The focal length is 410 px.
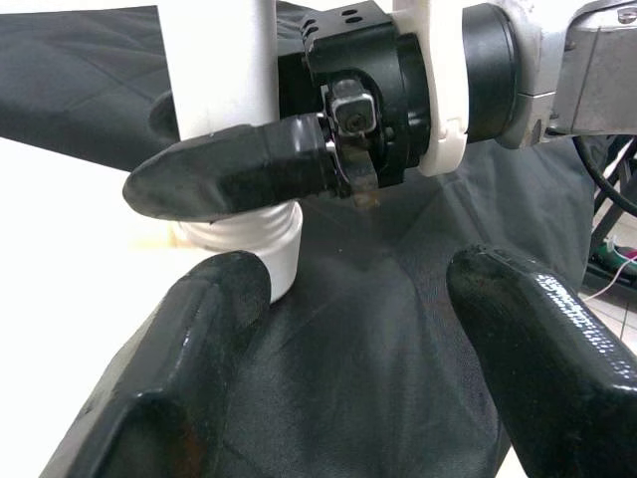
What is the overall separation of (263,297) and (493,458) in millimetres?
116

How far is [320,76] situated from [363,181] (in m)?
0.032

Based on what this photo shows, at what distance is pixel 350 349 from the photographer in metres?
0.174

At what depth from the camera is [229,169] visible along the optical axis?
10.8 cm

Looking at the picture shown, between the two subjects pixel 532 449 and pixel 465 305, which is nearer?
pixel 532 449

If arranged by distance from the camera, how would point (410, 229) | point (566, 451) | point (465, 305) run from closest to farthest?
point (566, 451), point (465, 305), point (410, 229)

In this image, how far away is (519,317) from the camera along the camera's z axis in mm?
69

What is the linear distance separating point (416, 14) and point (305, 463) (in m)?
0.145

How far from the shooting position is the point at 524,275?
0.072 m

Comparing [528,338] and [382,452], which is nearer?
[528,338]

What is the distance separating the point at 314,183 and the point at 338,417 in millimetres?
91

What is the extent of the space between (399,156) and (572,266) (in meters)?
0.200

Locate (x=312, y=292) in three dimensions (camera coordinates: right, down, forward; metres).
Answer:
(-0.005, 0.026, 0.197)

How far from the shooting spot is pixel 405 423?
154 mm

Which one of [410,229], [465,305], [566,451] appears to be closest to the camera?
[566,451]

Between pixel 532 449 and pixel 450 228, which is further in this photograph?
pixel 450 228

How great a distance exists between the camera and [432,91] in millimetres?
117

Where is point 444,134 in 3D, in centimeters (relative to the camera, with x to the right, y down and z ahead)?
(3.7, -3.1, 12.1)

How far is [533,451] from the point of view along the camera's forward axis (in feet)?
0.213

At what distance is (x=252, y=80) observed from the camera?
12.0cm

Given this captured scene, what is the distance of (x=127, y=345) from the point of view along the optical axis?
63mm

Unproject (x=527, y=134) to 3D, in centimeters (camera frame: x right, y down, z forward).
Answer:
(6.9, -3.5, 13.6)
